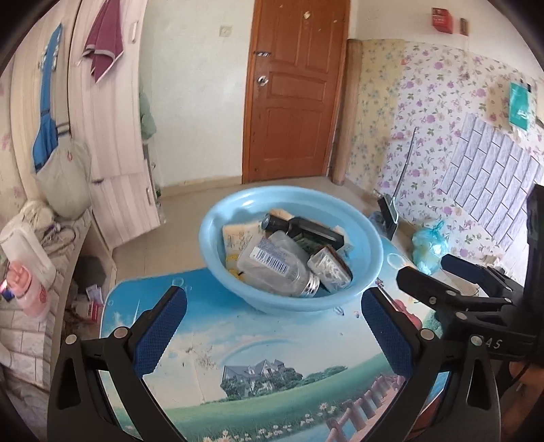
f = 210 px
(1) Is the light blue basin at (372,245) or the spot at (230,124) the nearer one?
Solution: the light blue basin at (372,245)
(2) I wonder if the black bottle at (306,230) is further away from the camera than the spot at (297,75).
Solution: nope
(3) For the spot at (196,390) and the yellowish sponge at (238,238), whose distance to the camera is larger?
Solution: the yellowish sponge at (238,238)
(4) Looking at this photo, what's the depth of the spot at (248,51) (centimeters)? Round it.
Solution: 109 centimeters
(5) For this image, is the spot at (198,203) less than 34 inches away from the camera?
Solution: nope
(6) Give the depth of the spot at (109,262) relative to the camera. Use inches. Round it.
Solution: 33 inches
